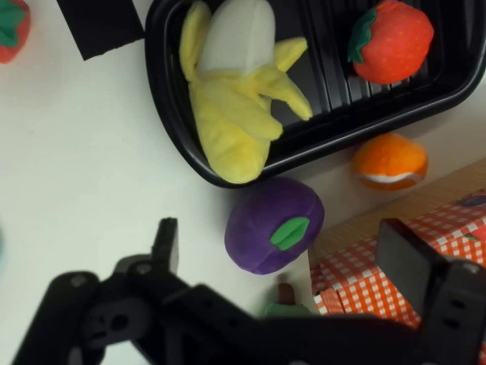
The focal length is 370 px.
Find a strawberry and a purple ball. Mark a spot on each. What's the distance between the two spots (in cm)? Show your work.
Strawberry: pixel (393, 32), depth ≈ 24.9 cm
Purple ball: pixel (282, 202), depth ≈ 27.3 cm
Difference across the image ≈ 13.4 cm
Depth difference = 27.3 - 24.9 = 2.4 cm
Straight-line distance = √(difference across the image² + depth difference²) = √(13.4² + 2.4²) = 13.6 cm
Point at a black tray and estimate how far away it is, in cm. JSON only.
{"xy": [361, 109], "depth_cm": 30.7}
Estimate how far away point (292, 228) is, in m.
0.270
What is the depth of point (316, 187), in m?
0.333
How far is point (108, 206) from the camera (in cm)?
31.7
